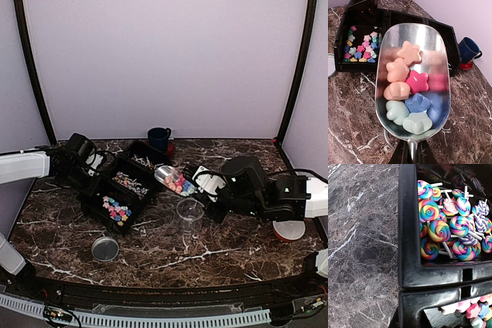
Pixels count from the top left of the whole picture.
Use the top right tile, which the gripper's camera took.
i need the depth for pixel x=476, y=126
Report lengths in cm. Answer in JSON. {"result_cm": 35.1}
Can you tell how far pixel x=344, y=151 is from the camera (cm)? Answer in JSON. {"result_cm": 20.9}
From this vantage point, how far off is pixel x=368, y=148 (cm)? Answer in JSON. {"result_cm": 23.2}
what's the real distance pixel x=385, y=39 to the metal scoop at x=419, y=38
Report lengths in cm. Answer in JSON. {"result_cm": 3.1}
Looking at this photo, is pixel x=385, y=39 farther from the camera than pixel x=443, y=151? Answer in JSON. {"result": false}
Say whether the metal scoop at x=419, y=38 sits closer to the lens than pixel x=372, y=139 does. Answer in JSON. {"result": true}
